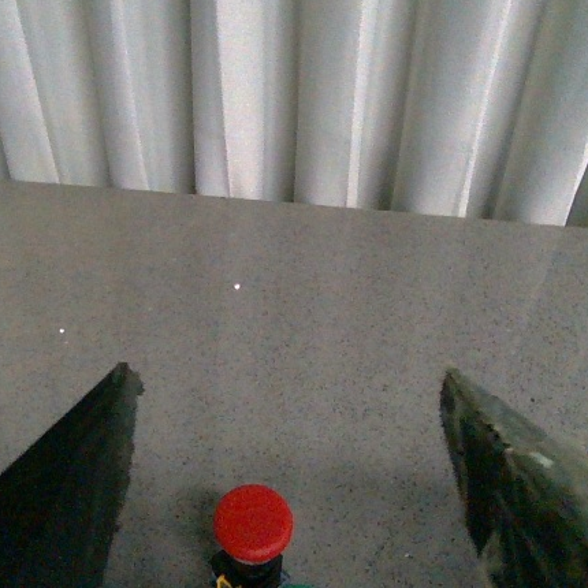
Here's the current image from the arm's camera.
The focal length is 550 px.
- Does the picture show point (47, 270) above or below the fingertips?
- Above.
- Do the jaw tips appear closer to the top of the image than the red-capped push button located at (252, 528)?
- Yes.
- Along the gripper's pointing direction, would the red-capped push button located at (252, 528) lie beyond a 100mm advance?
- No.
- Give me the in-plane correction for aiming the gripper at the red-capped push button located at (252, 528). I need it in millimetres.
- Left: 1mm and down: 160mm.
